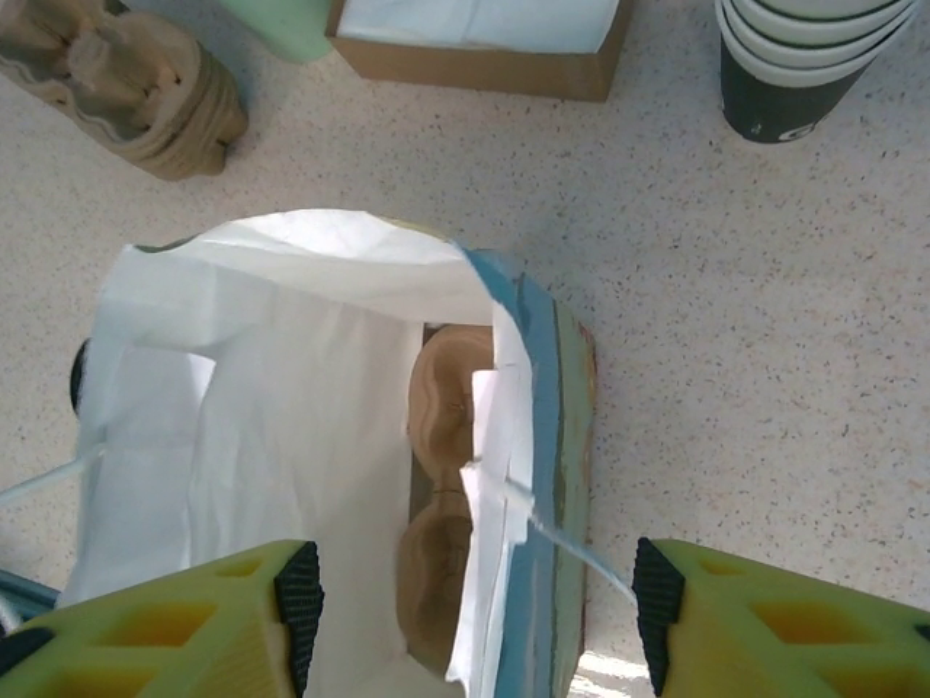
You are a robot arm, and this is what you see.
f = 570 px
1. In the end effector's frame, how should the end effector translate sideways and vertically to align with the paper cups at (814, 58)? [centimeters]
15.6 centimeters right, 8.0 centimeters up.
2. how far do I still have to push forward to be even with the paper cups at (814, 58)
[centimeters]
22.3 centimeters.
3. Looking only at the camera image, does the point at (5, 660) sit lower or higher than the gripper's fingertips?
Lower.
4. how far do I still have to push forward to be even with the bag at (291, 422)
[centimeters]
16.0 centimeters.
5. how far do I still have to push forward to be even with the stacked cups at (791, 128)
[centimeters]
29.0 centimeters.
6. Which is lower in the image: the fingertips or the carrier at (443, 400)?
The fingertips.
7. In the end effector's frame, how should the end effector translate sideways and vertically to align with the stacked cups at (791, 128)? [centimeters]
18.8 centimeters right, 4.5 centimeters up.
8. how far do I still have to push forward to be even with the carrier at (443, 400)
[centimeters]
24.7 centimeters.
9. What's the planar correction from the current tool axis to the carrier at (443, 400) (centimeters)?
1.7 centimeters left, 11.6 centimeters down.
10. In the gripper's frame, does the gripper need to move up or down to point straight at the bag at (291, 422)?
Down.
